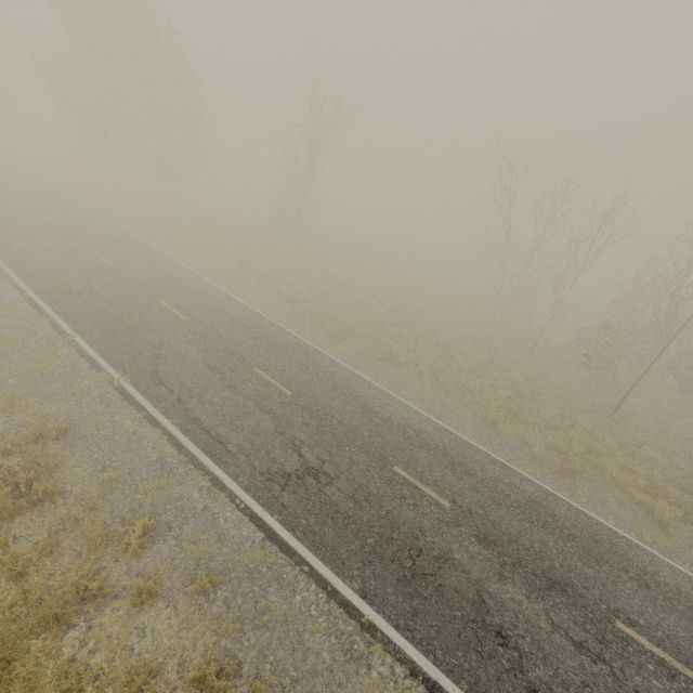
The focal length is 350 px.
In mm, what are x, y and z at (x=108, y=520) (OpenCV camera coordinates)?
(-4745, 3470, 6918)

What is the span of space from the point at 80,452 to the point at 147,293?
8.70 m

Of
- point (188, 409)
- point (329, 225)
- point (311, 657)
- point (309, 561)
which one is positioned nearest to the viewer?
point (311, 657)

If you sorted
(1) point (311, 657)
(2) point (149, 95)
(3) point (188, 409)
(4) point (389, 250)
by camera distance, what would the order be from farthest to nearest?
1. (4) point (389, 250)
2. (2) point (149, 95)
3. (3) point (188, 409)
4. (1) point (311, 657)

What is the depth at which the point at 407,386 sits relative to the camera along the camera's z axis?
1496 centimetres

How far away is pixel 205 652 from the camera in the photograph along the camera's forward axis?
561 cm

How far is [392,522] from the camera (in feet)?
27.7

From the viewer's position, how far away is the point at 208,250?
22.2 meters

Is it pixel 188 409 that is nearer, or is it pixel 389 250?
pixel 188 409

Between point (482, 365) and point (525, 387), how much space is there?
239 centimetres

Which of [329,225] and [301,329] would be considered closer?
[301,329]

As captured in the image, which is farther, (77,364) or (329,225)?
(329,225)

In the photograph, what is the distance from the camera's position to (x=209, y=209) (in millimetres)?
32281

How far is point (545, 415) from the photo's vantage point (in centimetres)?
1583

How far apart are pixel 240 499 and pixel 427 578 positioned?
4452 millimetres

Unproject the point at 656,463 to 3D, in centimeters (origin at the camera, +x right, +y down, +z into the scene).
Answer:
(1375, 521, 1536)

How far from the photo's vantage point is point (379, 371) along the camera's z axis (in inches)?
604

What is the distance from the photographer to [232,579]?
6.62 meters

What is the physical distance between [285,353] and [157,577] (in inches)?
343

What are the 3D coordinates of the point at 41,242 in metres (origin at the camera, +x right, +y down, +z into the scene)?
(-14.49, -4.97, 16.47)

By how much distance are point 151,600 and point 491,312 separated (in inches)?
1169

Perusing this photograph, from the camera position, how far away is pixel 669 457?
15.9m

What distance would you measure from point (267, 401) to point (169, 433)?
296cm
